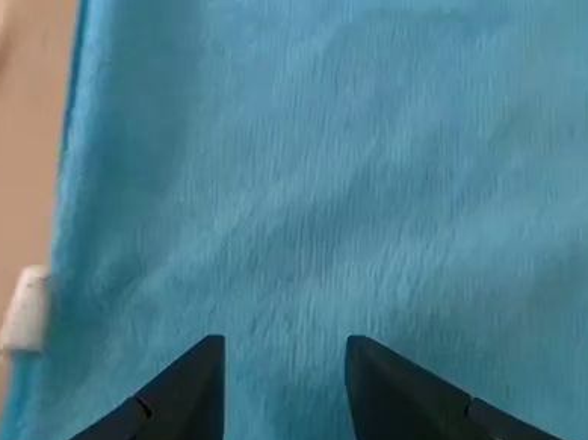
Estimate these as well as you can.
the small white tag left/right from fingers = Left: 7.3 centimeters.
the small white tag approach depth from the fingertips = 3.1 centimeters.
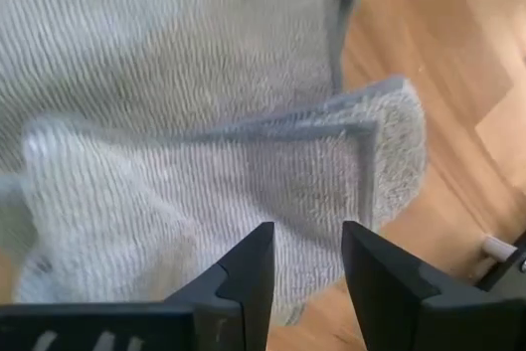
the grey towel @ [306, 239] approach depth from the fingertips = 3.1 centimeters.
